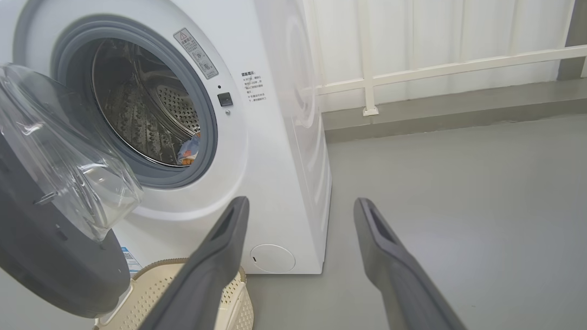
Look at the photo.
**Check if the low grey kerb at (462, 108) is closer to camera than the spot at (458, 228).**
No

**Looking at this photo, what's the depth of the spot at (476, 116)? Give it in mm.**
It's roughly 1152 mm from the lens.

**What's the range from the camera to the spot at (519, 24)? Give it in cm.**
The camera is 109.4 cm from the spot at (519, 24).

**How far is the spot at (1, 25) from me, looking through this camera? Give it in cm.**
The spot at (1, 25) sits about 45.5 cm away.

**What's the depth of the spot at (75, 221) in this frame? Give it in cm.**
Depth: 30.0 cm.

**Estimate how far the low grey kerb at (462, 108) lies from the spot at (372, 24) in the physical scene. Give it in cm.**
The distance is about 55.1 cm.

